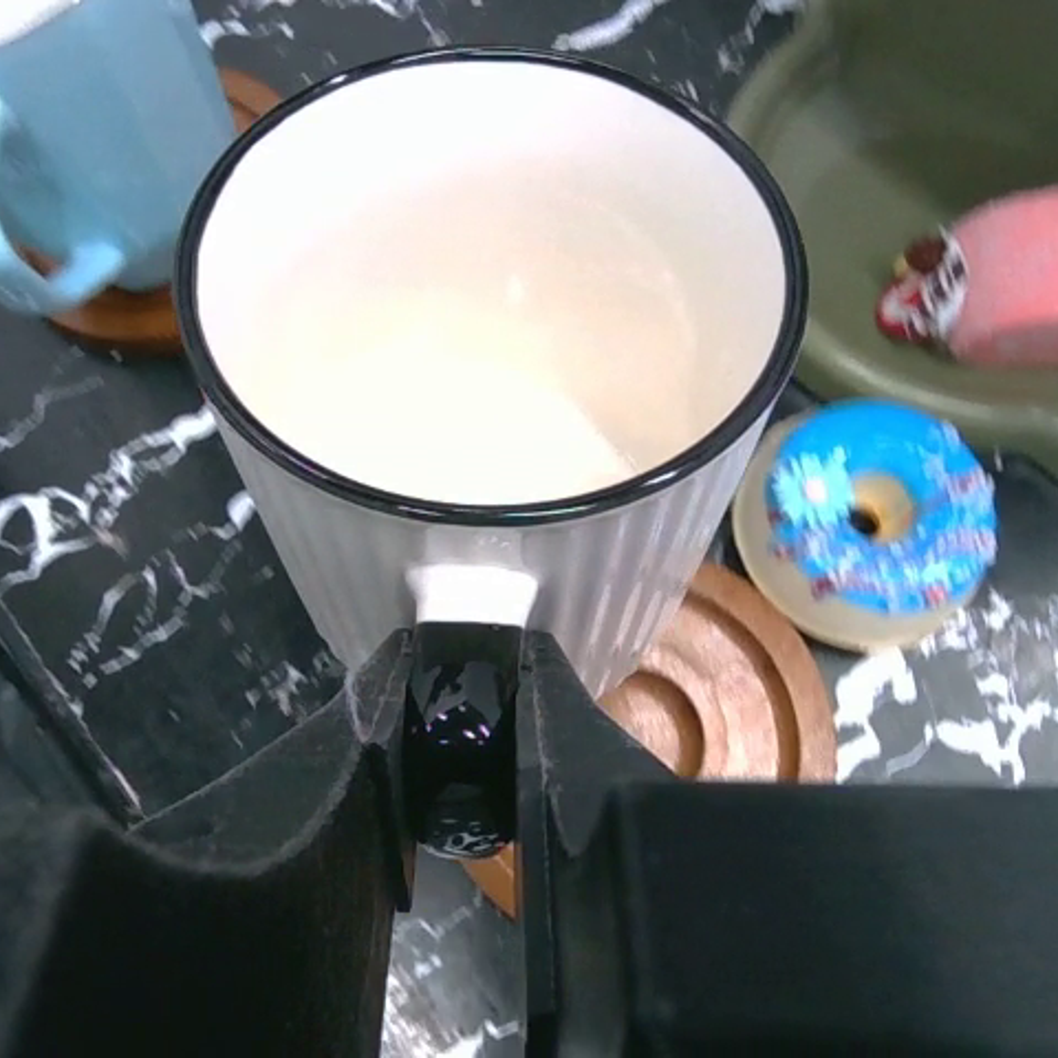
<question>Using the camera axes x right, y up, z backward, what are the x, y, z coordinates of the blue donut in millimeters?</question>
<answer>(94, 27, -259)</answer>
